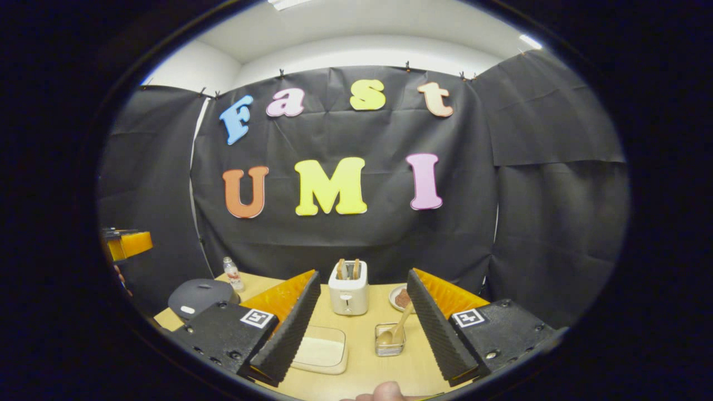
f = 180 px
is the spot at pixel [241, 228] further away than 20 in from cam yes
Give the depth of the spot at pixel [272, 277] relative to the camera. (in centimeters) Close to 86 cm.
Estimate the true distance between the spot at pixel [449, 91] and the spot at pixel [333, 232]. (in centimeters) It comes to 129 cm.
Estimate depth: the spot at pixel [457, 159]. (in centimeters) Close to 87 cm.
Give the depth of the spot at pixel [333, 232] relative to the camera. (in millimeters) Depth: 879 mm.
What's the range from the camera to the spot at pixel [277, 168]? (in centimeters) It's 88 cm away.
